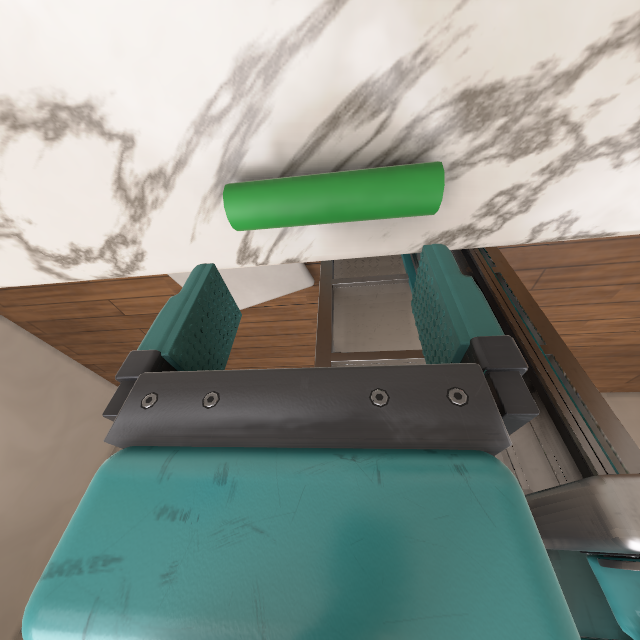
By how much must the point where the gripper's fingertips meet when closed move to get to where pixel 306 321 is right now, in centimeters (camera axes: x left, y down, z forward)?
(7.8, 2.7, 136.3)

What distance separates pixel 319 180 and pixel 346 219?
3.0cm

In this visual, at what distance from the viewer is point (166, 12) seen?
4.98 inches

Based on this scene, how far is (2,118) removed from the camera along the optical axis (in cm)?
16.3

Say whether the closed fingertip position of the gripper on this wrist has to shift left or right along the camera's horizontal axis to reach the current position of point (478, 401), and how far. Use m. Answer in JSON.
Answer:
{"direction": "right", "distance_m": 0.037}

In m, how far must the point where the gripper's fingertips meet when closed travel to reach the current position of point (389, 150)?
0.11

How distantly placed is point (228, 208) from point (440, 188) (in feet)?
0.44

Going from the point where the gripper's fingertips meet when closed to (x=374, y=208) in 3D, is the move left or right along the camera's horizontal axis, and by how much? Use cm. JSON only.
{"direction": "right", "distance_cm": 3.6}

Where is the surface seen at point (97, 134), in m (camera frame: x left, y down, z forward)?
(0.145, -0.121, 0.167)

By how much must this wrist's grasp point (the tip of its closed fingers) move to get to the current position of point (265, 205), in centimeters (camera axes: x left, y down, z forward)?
(3.5, -5.7, 3.8)

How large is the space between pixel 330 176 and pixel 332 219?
0.03 meters

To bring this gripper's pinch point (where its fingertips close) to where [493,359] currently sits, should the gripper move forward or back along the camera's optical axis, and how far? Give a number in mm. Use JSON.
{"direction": "back", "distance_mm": 61}

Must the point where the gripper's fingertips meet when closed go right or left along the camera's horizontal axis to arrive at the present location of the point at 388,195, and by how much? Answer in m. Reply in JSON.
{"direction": "right", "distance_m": 0.043}

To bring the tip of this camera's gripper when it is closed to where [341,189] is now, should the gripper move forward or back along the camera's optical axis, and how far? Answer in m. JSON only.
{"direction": "forward", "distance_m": 0.031}

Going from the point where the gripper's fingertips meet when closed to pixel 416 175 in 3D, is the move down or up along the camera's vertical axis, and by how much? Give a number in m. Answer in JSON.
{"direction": "up", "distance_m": 0.070}

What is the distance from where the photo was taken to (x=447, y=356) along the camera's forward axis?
8.6 cm

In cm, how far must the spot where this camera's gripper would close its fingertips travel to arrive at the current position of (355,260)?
88.8

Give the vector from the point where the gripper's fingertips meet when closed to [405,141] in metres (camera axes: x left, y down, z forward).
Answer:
(-0.055, -0.096, 0.033)

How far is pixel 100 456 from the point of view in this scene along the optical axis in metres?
2.12

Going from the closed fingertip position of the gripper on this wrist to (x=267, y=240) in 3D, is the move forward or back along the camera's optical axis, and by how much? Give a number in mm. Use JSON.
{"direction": "forward", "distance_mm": 92}
